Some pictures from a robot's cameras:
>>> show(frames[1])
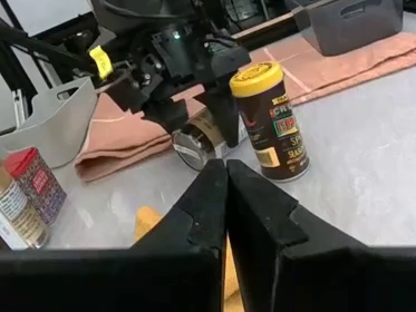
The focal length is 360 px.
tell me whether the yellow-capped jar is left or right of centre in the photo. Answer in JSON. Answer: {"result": "right"}
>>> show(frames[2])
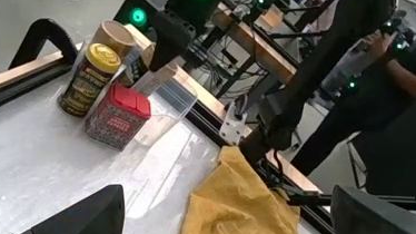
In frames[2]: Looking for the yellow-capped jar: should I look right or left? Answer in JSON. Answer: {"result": "left"}
